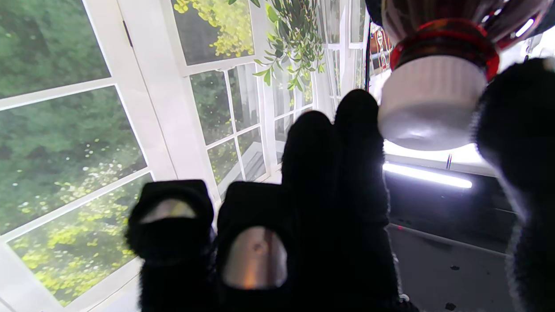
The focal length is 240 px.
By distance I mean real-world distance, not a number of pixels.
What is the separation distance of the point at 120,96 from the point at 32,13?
5.46 inches

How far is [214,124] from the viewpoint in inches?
22.85

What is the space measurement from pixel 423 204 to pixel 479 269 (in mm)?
749

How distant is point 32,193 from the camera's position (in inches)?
13.80

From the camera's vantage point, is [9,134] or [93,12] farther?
[93,12]

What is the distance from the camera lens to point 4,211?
0.332 meters

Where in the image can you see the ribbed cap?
[430, 102]

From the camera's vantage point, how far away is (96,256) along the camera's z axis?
17.50 inches

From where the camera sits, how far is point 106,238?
1.473 feet

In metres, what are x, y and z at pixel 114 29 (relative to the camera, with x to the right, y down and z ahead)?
(-0.252, -0.195, 0.374)

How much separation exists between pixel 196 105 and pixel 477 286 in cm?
290.2

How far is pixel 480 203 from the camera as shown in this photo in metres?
2.294

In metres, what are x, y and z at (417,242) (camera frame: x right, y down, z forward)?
(1.476, 0.914, 2.519)

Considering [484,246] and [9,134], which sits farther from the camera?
[484,246]

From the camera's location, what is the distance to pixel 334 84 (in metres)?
1.033

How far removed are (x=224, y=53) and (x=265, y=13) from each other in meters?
0.171

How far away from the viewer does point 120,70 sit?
0.396 meters
